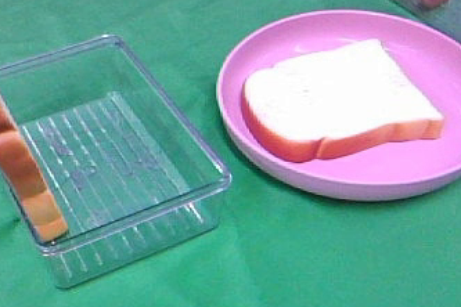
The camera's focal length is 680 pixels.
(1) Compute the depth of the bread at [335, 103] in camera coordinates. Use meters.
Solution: approximately 0.518 m
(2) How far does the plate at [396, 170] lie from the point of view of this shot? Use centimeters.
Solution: approximately 49.7 cm
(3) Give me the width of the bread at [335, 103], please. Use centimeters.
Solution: approximately 13.4 cm
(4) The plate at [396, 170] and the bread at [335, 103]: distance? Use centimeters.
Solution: approximately 6.9 cm
